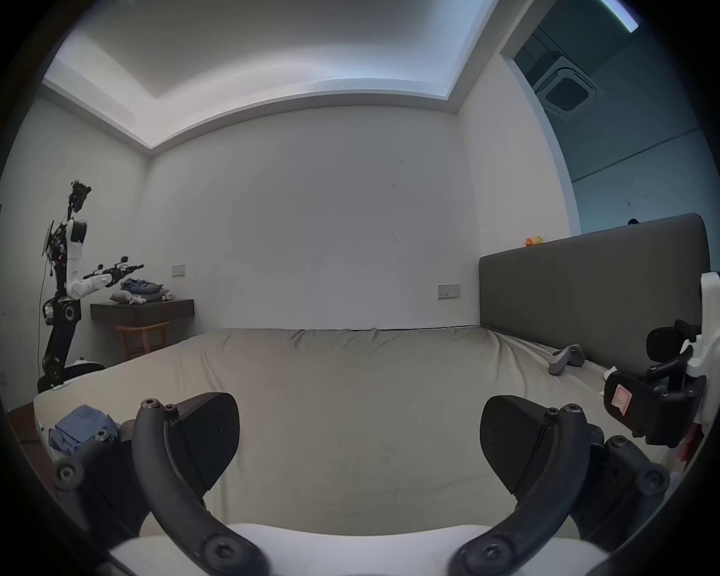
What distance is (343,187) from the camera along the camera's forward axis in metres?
1.451

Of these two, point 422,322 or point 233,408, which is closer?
point 233,408

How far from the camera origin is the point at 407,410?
50.0 centimetres

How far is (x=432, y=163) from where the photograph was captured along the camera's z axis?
4.777 ft

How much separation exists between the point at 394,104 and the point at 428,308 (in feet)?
5.680

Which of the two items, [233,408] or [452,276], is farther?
[452,276]

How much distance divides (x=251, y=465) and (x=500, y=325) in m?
1.400

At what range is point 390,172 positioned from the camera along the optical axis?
1.454m

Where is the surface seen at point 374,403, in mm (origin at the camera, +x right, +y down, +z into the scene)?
(39, 316, 546)

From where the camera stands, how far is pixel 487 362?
29.08 inches

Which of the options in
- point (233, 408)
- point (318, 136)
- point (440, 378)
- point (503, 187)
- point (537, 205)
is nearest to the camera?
point (233, 408)

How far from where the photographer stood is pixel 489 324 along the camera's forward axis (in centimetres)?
130.4

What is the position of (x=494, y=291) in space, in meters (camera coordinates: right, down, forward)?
(0.870, 0.020, 1.246)

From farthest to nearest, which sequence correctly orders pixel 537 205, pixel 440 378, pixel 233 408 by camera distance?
1. pixel 537 205
2. pixel 440 378
3. pixel 233 408

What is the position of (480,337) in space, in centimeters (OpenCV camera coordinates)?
(68.7, 28.2, 110.1)

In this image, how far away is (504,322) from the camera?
1130 millimetres

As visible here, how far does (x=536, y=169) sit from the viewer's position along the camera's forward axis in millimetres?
780

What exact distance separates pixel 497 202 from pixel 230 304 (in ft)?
6.653

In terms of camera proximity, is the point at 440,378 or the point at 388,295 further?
the point at 388,295

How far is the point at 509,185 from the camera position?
3.426 feet

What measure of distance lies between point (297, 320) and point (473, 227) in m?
1.453

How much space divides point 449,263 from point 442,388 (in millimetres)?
1075

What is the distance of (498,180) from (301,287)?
1525 millimetres
